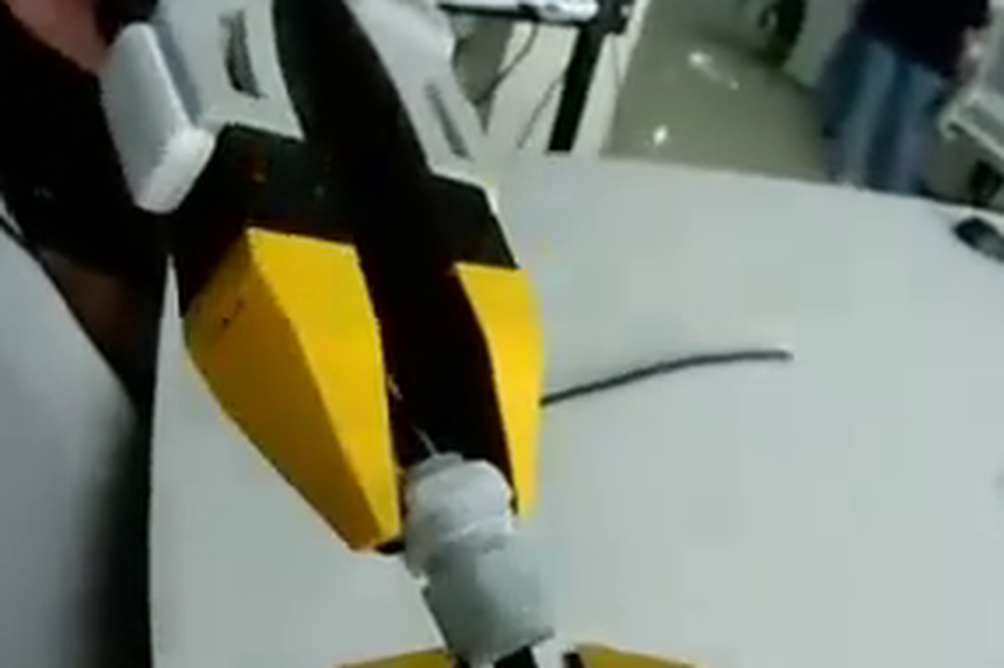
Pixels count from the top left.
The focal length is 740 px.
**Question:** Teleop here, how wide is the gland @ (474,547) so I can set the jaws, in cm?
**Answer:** Approximately 1.7 cm.

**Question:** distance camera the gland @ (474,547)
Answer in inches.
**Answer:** Maybe 4.3 in.

